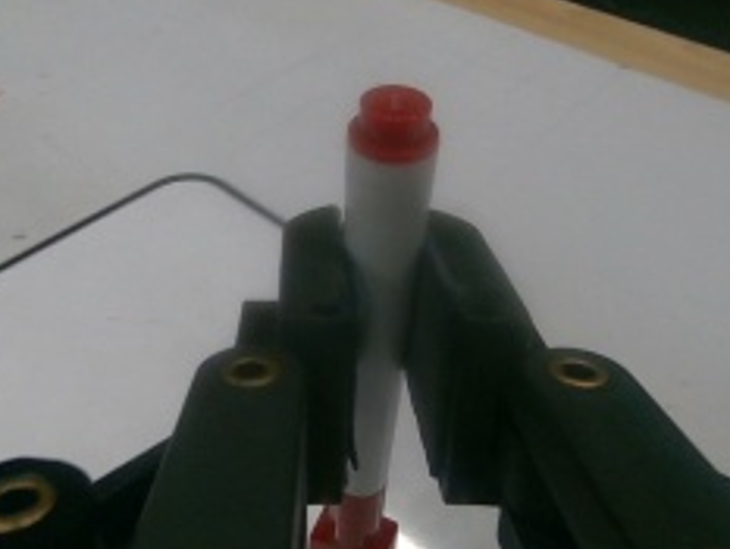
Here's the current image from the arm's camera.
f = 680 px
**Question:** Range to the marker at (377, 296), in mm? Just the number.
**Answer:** 95

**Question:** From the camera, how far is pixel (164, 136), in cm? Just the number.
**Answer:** 28.2

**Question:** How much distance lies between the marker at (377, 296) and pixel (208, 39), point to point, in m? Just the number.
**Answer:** 0.294

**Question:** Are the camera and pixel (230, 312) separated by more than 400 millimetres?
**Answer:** no

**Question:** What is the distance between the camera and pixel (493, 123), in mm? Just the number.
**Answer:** 303

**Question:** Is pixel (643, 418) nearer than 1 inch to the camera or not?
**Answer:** no

